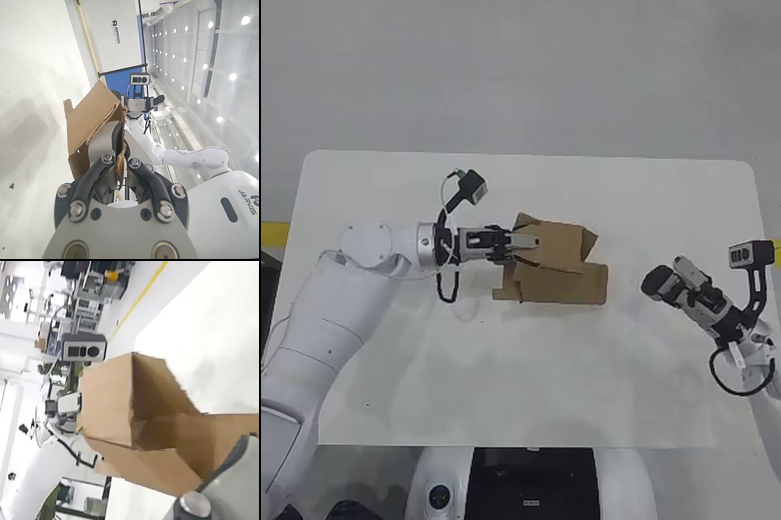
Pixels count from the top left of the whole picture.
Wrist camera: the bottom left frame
Order the spot at pixel 205,314 and the spot at pixel 180,302 by distance to the camera: which is closest?
the spot at pixel 205,314
Depth reading at the spot at pixel 135,267 in centimeters?
383.3 cm
Work out how far the spot at pixel 237,273 is from the camera's viewpoint. [centimeters]
41.0 cm
Estimate depth: the spot at pixel 182,357. [centimeters]
51.5 cm
Tell me the distance from the viewpoint to the spot at pixel 247,487. [centimeters]
8.9 cm
In three-dimensional space, how far apart are the spot at pixel 180,302 and the spot at pixel 135,267 in centimeters?
355.8 cm
How far does the camera sit from the spot at pixel 251,468 in centimeters?
9.3 cm
